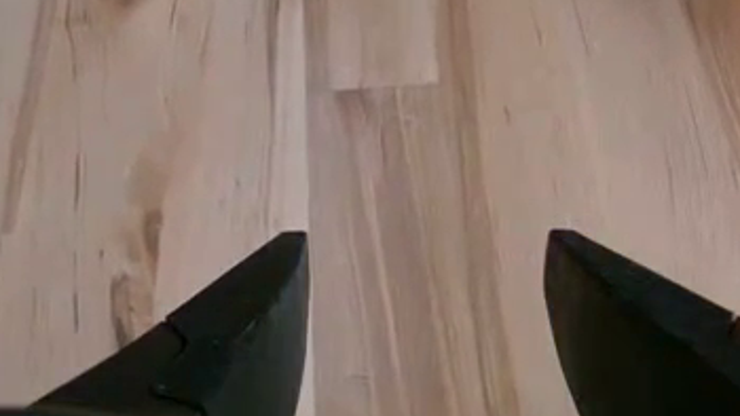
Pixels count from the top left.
> How much farther from the viewer is the surface at (225, 68) than the surface at (525, 391)?
4.2 cm
> Where along the depth axis is the surface at (121, 376), counting from the camera?
6.5 cm
> Is the surface at (263, 68) nearer the camera than the surface at (337, 288), or is it the reverse?
the surface at (337, 288)
> Distance of the surface at (43, 351) from the lens?
19.0 cm
> Please compute the straight-line distance between the surface at (337, 288) and the surface at (428, 79).
7.6 cm
> Is the surface at (428, 79) less than 10 cm out from the lens?
no
